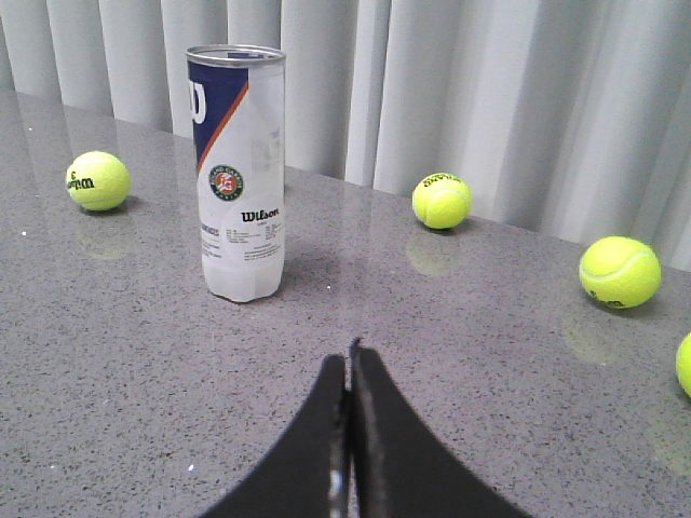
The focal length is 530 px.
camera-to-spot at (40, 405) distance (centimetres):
35.1
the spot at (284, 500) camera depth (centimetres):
6.4
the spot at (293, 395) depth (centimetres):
37.6
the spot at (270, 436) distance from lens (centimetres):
34.2
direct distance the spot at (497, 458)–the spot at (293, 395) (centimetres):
14.1
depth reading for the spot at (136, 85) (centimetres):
94.4
